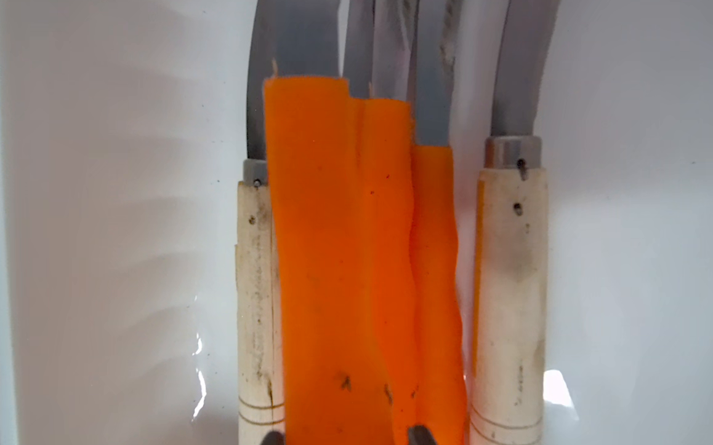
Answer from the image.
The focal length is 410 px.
Tell me if the surface at (155, 393) is farther away than the small sickle at (336, 280). Write 1 for yes and 0 for no.
1
